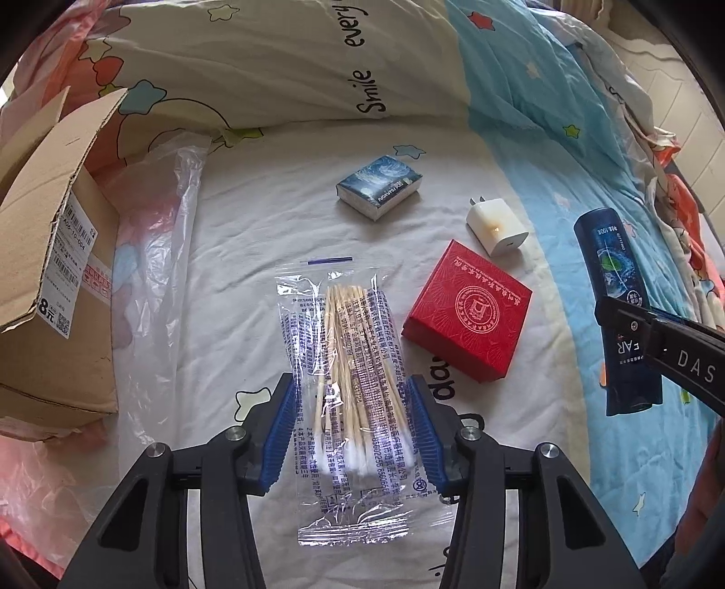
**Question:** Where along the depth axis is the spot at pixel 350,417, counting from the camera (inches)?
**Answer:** 3.9 inches or so.

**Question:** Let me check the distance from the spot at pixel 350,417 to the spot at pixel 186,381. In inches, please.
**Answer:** Somewhere around 5.3 inches.

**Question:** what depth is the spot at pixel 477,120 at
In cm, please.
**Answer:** It's about 29.3 centimeters away.

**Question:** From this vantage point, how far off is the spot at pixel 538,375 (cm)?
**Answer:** Estimated at 17.4 centimeters.

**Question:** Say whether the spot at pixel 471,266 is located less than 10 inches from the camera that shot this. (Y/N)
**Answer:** Y

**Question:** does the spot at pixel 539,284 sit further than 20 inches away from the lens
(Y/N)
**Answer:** N

